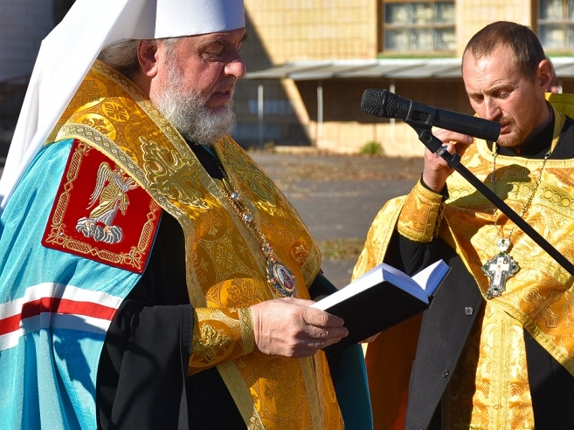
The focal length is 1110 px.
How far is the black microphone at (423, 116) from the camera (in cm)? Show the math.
Edge pixels: (361, 98), (500, 129)
True size across the line of sight ≈ 40.1 cm
Size in the image = √((500 - 361)² + (129 - 98)²) = 142 px
Distance = focal length × true size / size in the image = 1110 × 40.1 / 142 = 313.5 cm
